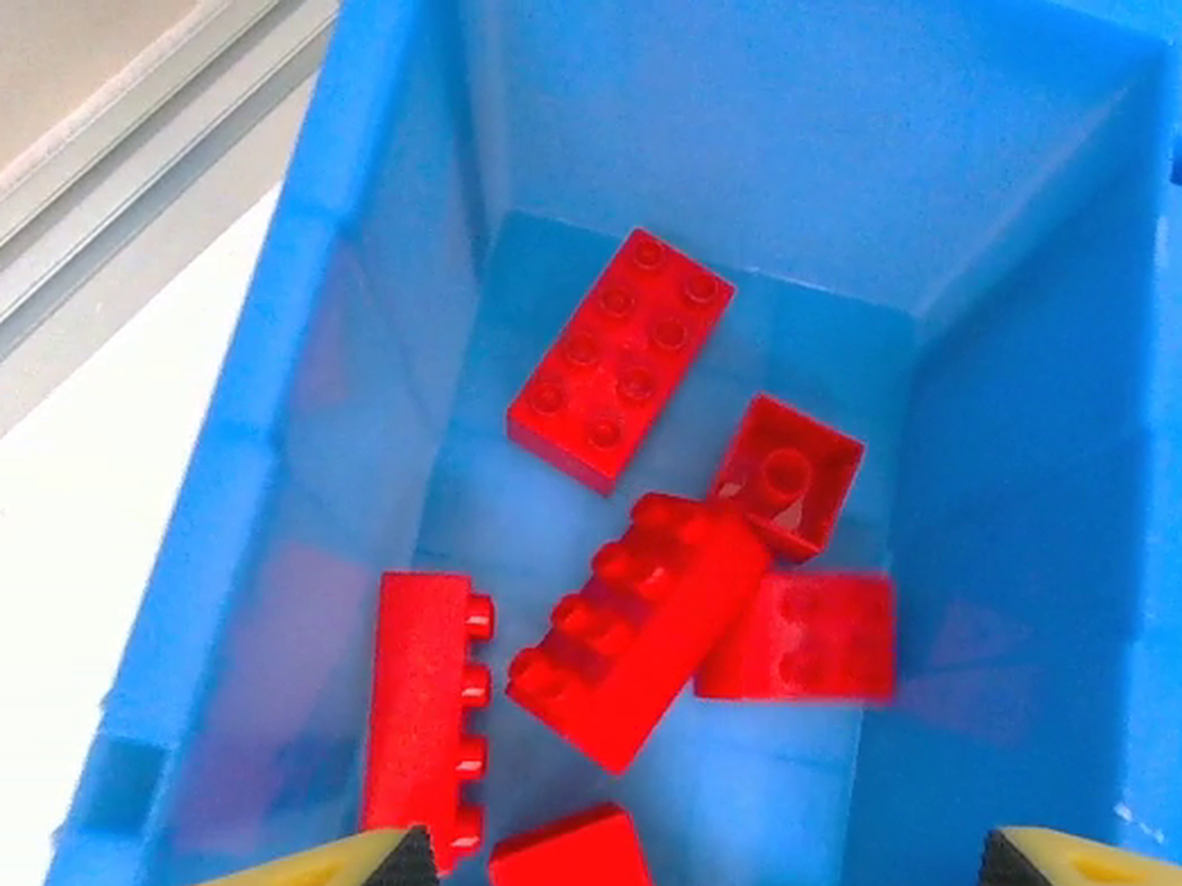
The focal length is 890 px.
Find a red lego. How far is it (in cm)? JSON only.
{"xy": [589, 402], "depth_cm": 22.1}
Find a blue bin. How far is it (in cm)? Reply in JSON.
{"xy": [988, 216], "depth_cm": 21.0}
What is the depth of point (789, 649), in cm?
21.2
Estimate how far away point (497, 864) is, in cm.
18.5
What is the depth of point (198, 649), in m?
0.114
